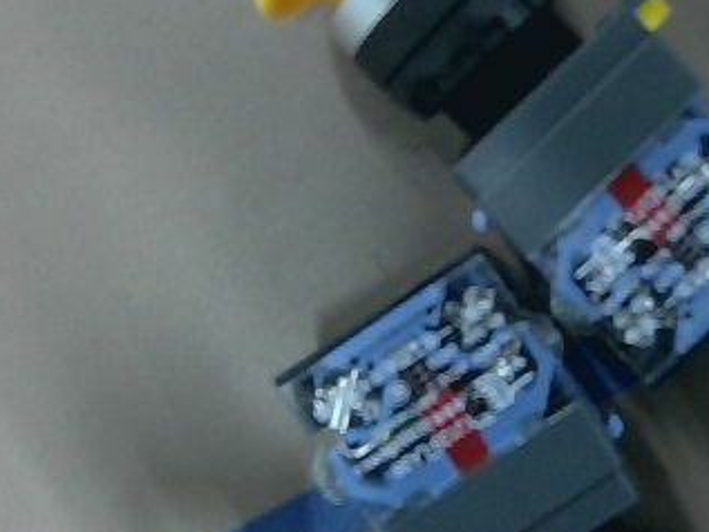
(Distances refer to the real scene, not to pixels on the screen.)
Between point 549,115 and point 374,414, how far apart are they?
0.165 ft

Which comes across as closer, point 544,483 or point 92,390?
point 544,483

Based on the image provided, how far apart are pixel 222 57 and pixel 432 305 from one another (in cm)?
5.6

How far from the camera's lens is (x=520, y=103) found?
0.483 feet

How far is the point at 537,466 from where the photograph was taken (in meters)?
0.148

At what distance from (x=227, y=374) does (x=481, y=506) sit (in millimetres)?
53

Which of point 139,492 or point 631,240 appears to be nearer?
point 631,240

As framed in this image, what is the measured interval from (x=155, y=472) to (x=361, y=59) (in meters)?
0.081

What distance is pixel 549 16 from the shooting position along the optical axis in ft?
0.492

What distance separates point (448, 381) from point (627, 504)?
31 millimetres

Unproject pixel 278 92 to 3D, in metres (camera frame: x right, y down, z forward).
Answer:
(-0.012, -0.029, 0.175)

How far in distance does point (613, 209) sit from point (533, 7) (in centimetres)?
3.1

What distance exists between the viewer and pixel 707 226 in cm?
14.4

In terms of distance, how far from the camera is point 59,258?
0.599ft

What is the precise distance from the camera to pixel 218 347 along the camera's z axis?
0.181 m

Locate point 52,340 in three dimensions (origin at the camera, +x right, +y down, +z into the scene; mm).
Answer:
(-50, 12, 184)

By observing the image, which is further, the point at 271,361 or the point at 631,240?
the point at 271,361

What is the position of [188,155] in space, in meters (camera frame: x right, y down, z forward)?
(-0.027, -0.018, 0.178)

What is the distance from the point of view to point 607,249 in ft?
0.480

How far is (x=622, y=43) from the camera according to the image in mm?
140

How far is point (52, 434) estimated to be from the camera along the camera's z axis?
0.611ft
